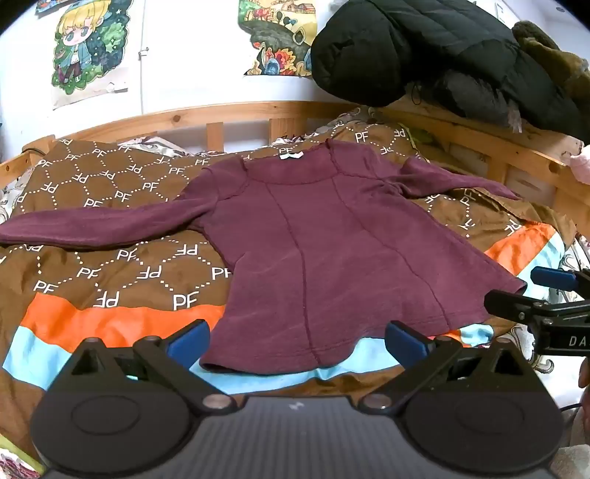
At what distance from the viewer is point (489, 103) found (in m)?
0.402

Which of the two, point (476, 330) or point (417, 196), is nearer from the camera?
point (476, 330)

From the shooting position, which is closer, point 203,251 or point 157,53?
point 203,251

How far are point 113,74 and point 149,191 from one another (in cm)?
43.1

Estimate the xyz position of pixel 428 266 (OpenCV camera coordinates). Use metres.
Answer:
(0.163, 0.014, 0.314)

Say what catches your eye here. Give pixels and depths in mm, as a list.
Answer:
- wooden rail [221,114]: 665 mm
- brown patterned blanket [110,265]: 319 mm
- black puffer jacket [423,52]: 436 mm

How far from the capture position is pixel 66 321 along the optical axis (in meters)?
0.219

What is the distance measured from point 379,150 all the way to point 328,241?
1.142 feet

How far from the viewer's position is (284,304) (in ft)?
0.862

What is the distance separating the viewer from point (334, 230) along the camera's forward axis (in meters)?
0.425

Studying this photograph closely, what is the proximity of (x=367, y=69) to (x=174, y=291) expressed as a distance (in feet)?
1.926

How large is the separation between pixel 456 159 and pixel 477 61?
0.268 meters

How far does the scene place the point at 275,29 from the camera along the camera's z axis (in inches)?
24.58

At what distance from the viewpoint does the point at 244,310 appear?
25.7cm

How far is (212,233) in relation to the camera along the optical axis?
0.418 meters

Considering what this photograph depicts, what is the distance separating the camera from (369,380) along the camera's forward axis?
20.5 cm

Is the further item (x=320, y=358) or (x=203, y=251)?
(x=203, y=251)

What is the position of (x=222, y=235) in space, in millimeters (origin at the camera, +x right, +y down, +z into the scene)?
(-116, -31, 410)
